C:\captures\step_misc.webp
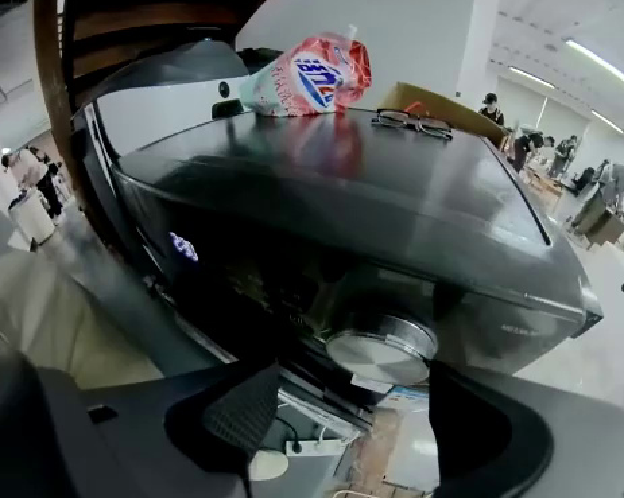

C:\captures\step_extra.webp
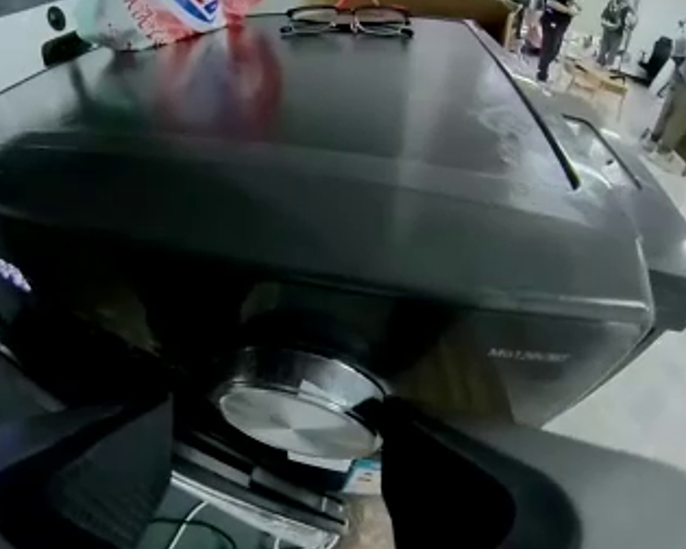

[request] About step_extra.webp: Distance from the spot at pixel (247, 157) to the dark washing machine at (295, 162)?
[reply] 18 mm.
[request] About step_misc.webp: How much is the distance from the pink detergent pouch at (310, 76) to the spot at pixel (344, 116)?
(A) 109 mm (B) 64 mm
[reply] (A) 109 mm
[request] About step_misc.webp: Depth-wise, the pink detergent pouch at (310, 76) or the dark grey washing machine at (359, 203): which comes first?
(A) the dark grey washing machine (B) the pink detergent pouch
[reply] (A) the dark grey washing machine
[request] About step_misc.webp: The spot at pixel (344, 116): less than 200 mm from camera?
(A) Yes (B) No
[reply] (B) No
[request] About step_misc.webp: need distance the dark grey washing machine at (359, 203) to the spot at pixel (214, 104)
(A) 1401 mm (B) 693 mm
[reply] (B) 693 mm
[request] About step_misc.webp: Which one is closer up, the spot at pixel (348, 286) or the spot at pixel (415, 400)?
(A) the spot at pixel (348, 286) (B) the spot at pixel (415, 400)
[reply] (A) the spot at pixel (348, 286)
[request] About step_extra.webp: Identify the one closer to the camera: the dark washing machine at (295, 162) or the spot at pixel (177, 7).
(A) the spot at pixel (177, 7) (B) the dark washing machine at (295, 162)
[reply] (B) the dark washing machine at (295, 162)
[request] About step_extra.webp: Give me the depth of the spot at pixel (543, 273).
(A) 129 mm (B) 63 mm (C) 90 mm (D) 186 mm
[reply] (C) 90 mm
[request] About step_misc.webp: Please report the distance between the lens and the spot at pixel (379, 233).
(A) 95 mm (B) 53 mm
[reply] (A) 95 mm
